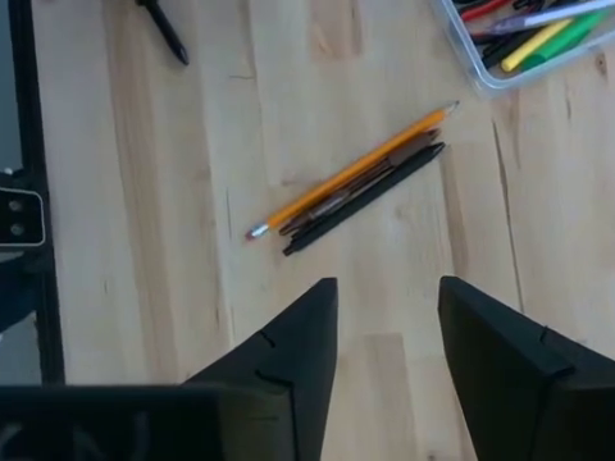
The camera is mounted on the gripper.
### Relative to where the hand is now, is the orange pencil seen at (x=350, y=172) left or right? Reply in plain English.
The answer is left.

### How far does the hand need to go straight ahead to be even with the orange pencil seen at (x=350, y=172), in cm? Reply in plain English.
About 21.6 centimetres, forward only.

